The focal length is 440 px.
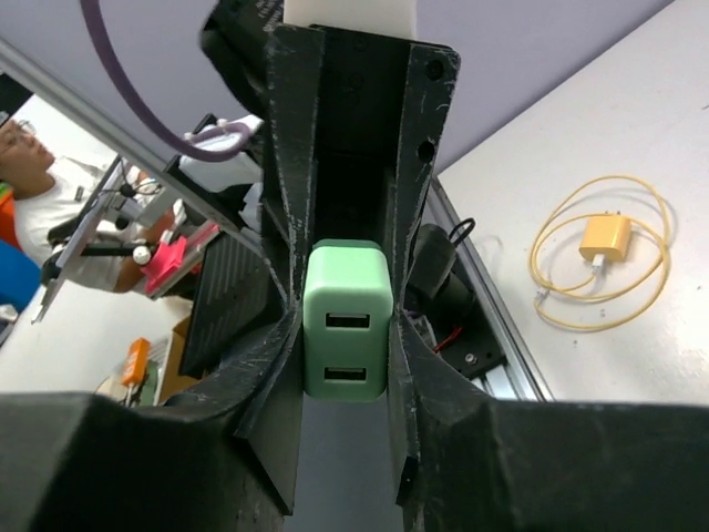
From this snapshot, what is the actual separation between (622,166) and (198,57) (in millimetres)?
557

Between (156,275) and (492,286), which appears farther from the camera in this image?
(156,275)

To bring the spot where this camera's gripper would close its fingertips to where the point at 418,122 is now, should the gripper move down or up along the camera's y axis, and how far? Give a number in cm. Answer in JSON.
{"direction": "up", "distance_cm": 7.6}

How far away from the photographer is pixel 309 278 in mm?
132

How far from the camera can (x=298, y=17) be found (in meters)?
0.181

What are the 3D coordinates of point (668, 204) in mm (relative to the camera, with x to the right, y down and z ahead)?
(328, -64, 462)

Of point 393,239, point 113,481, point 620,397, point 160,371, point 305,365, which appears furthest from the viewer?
point 160,371

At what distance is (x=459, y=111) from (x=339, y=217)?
573 millimetres

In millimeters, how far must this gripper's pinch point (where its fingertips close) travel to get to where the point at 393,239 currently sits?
40

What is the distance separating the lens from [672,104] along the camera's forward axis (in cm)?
52.8

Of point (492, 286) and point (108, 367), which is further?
point (108, 367)

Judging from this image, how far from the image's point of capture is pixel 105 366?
4.739ft

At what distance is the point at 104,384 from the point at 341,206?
4.467 feet

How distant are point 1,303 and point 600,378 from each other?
2513 mm

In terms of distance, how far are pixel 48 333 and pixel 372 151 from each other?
7.103 feet

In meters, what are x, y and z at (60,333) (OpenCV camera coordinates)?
(-1.258, 0.287, 1.785)

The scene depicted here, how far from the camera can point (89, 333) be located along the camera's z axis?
1.667 metres

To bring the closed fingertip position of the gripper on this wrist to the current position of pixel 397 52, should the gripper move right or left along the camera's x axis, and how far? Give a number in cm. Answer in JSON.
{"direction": "right", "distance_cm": 1.9}

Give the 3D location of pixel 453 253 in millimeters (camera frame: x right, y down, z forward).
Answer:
(100, -12, 481)

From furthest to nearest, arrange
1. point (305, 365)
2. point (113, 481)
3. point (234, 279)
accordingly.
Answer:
1. point (234, 279)
2. point (305, 365)
3. point (113, 481)

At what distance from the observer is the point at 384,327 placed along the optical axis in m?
0.130

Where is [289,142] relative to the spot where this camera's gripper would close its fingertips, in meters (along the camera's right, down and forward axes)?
(-0.024, -0.067, 0.025)

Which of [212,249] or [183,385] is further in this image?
[212,249]

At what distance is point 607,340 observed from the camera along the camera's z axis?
425mm

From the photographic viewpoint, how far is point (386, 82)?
0.182 meters

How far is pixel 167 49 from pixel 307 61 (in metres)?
0.492

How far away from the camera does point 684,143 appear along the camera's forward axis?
0.490 meters
